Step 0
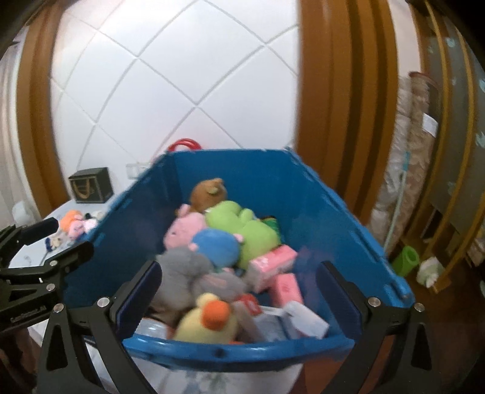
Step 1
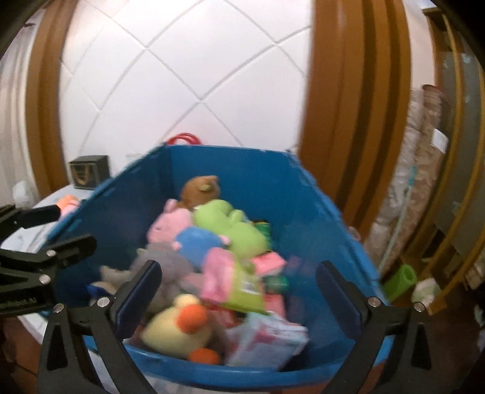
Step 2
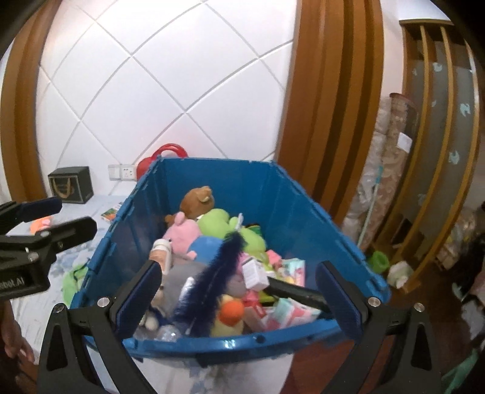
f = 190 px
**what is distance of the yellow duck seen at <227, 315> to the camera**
9.8 inches

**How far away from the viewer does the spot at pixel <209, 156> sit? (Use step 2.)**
33.4 inches

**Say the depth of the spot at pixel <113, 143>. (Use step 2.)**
28.9 inches

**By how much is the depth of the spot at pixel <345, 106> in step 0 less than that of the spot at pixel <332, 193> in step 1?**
6.2 inches

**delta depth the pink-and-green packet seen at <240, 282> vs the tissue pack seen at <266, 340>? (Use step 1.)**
3.4 inches

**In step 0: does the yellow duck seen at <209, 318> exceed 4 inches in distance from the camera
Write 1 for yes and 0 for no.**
1

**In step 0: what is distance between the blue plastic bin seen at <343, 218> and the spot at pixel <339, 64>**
25.1 inches

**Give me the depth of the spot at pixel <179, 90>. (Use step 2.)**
26.5 inches

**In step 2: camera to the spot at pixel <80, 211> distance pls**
27.0 inches

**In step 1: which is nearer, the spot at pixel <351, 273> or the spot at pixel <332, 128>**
The spot at pixel <351, 273>

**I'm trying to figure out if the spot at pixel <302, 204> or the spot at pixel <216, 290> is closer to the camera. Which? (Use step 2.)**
The spot at pixel <216, 290>

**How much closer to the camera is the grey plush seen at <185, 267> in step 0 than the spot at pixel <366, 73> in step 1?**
6.3 inches

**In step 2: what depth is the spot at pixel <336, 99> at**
24.9 inches

